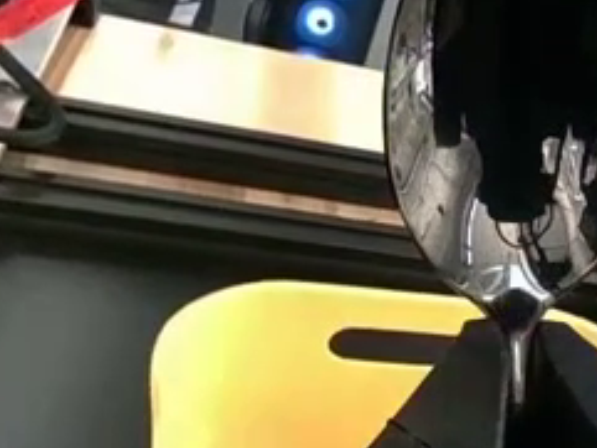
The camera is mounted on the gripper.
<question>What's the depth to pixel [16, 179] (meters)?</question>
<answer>0.335</answer>
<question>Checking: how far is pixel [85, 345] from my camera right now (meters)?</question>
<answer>0.302</answer>
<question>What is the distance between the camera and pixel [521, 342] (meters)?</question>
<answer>0.096</answer>
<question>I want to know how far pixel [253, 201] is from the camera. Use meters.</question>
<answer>0.365</answer>
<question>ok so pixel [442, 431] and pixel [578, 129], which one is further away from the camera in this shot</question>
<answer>pixel [578, 129]</answer>
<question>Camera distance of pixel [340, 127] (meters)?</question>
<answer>0.432</answer>
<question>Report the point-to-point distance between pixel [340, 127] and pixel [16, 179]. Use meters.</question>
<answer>0.165</answer>
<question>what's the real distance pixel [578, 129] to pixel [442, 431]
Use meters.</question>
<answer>0.048</answer>
